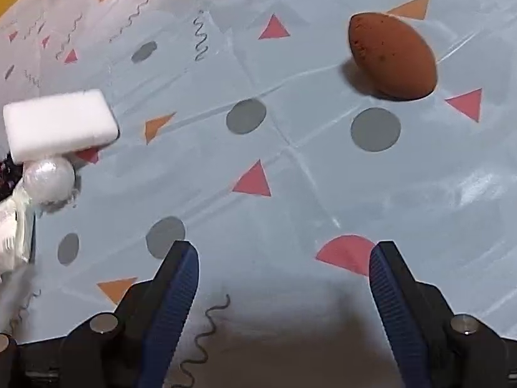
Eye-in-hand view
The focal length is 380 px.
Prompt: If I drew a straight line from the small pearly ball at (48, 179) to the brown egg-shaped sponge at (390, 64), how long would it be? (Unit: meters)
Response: 0.27 meters

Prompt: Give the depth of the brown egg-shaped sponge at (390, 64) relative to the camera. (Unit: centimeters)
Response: 22 centimeters

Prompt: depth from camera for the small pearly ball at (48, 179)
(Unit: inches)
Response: 10 inches

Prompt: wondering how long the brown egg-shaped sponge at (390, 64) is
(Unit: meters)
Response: 0.06 meters

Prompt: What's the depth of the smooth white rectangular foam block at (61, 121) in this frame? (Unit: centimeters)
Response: 28 centimeters

